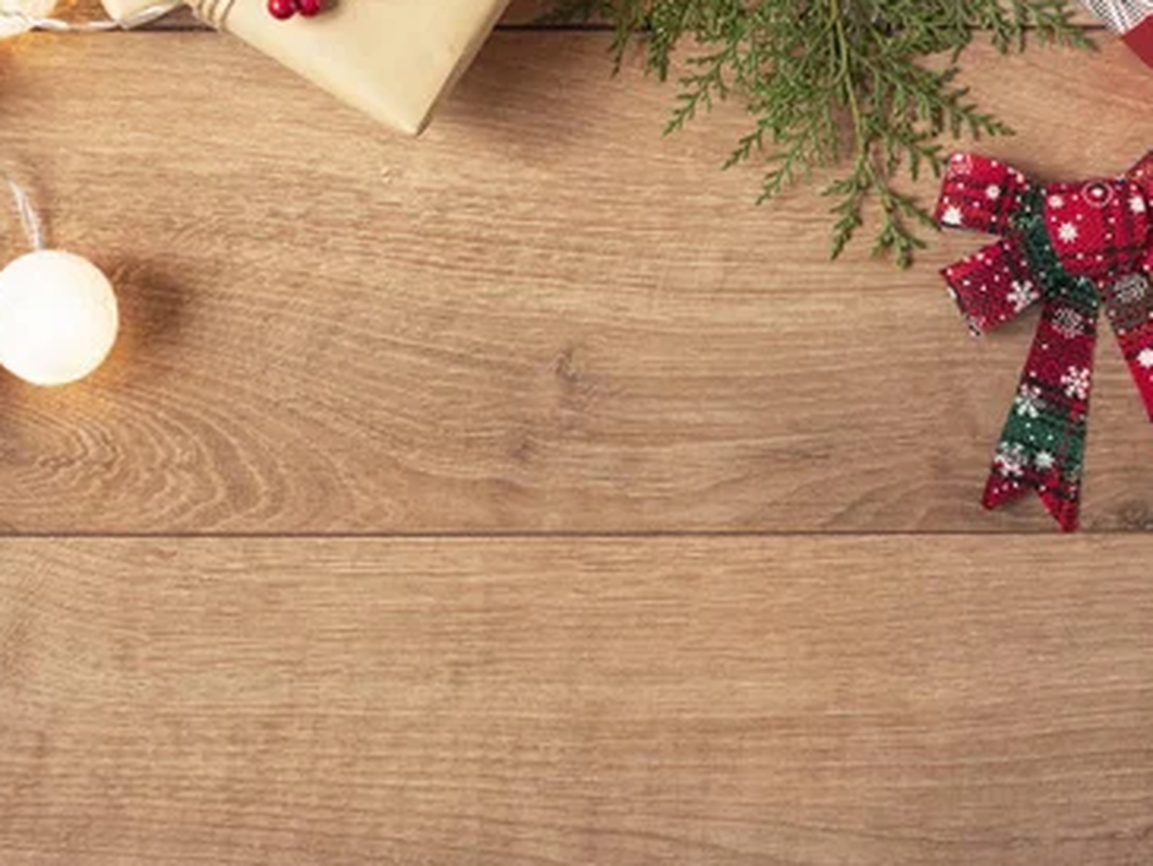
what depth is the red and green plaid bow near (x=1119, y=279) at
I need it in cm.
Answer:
79.0
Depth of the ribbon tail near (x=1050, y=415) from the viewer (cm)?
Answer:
78.9
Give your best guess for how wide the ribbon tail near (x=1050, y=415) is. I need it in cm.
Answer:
2.2
